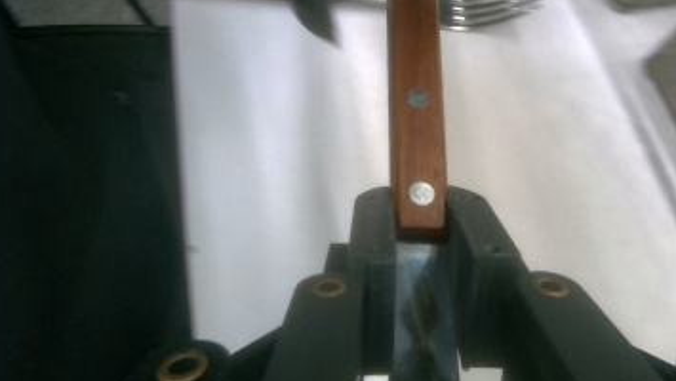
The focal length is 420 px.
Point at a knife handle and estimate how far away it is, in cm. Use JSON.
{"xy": [412, 12], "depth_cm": 9.6}
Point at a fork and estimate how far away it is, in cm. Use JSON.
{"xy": [469, 10], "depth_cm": 22.0}
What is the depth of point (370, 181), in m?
0.179
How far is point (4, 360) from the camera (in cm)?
14.6
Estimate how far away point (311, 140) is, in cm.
18.1
